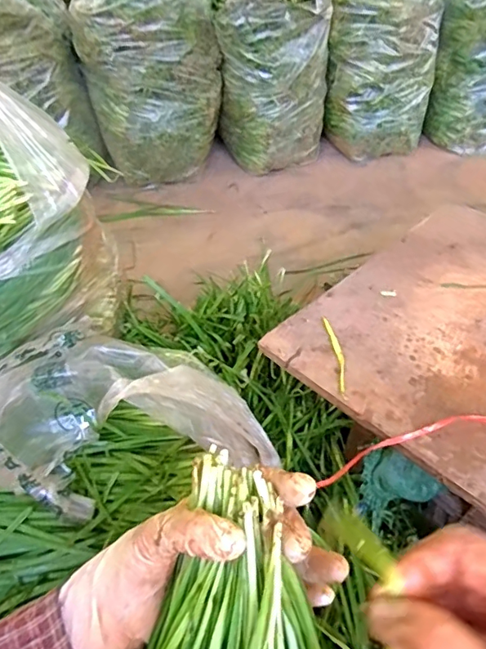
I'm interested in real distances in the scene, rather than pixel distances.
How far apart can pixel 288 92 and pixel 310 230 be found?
375 millimetres

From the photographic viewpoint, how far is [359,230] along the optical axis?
133.0 centimetres

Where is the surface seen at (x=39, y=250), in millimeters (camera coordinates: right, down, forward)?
(-239, -87, 598)

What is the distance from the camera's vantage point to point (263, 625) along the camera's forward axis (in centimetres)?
24.6

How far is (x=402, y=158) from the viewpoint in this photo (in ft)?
5.191

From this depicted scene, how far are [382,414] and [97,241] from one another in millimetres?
506

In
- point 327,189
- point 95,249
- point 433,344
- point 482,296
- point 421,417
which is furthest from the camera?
point 327,189

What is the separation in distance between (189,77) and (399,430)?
3.821 feet

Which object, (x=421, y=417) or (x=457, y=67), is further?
(x=457, y=67)

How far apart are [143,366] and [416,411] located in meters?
0.312

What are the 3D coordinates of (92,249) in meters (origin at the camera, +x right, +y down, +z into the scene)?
(-0.220, -0.109, 0.745)

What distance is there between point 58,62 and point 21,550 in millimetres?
1142

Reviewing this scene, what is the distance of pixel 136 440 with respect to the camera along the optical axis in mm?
649

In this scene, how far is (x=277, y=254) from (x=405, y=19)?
72.3 cm

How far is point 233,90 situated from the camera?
1382 millimetres

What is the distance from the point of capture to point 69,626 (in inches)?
11.33

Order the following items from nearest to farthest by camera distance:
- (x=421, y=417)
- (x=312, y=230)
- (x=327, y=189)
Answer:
(x=421, y=417) → (x=312, y=230) → (x=327, y=189)

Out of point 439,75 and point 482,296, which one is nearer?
point 482,296

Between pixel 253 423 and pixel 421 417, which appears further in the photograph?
pixel 253 423

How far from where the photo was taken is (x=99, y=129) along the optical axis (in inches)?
57.08

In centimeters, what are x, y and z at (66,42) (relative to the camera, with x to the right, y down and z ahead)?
(-44.8, -71.4, 130.2)

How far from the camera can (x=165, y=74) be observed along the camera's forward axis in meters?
1.303

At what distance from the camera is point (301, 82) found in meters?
1.337
